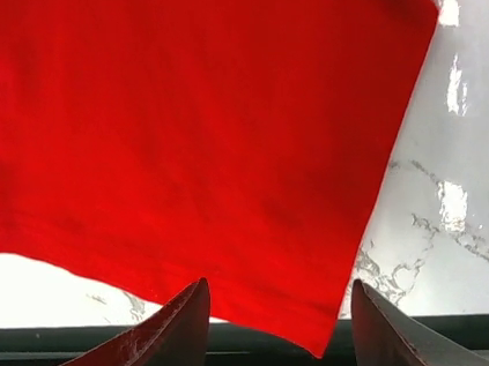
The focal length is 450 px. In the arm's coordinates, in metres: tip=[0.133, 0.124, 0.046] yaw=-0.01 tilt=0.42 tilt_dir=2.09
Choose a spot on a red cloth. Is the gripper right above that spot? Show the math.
Red cloth: at (185, 112)
Going straight down, the gripper lands at: (300, 236)
Offset right in the picture ~ -0.042 m
Offset up in the picture ~ 0.048 m
Picture right, in the arm's axes = (cos(yaw), sin(yaw)) = (cos(-0.01), sin(-0.01)) = (1.000, -0.010)
Picture up, in the arm's axes = (-sin(yaw), cos(yaw)) = (0.010, 1.000)
Move = offset right * picture right + offset up * picture up = -0.042 * (1.000, -0.010) + 0.048 * (0.010, 1.000) = (-0.042, 0.048) m
Target = tip + move = (0.133, 0.124) + (-0.042, 0.048) = (0.091, 0.172) m
Distance to move = sqrt((-0.042)**2 + 0.048**2) = 0.064 m
Lined up (within 0.02 m)? 0.064 >= 0.02, so no
